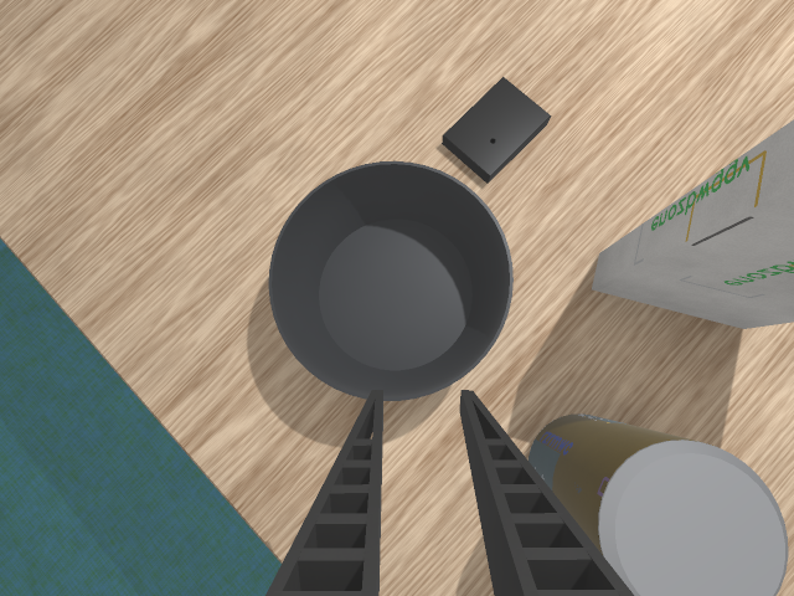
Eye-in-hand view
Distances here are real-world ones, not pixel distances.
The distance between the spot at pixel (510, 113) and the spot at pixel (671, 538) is 0.260 m.
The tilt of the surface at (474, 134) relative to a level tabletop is 0 deg.
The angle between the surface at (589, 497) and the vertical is 0 deg.
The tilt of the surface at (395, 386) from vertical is 16 deg.
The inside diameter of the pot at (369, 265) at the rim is 0.131 m.
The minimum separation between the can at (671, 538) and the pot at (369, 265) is 0.060 m.
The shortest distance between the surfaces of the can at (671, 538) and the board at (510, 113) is 0.162 m.
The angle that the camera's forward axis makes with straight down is 10 deg.
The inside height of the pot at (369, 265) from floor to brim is 0.051 m.
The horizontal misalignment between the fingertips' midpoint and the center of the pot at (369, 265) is 0.064 m.
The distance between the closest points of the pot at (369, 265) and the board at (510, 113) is 0.043 m.
